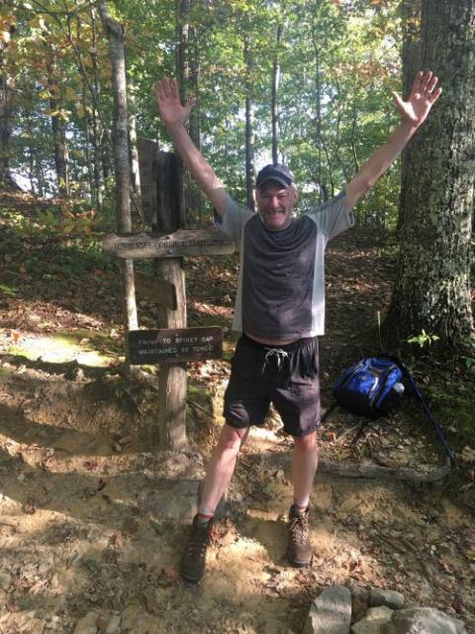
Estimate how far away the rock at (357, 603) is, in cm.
308.6
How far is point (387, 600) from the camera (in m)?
3.061
